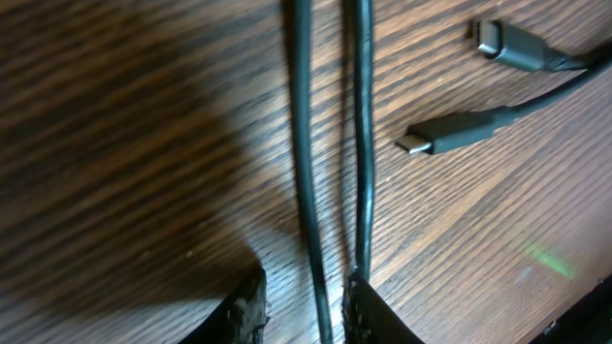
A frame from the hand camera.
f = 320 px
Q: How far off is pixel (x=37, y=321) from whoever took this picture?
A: 72mm.
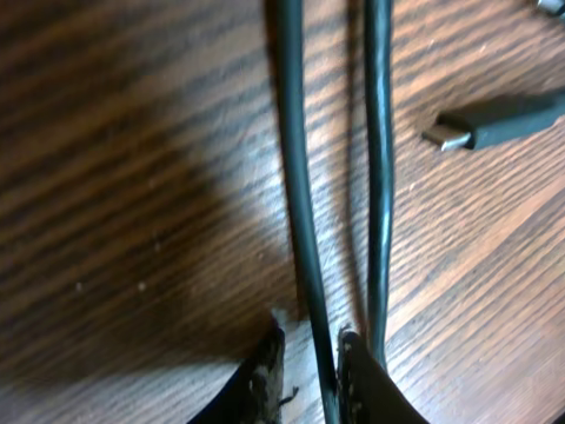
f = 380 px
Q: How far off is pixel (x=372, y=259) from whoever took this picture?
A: 93mm.
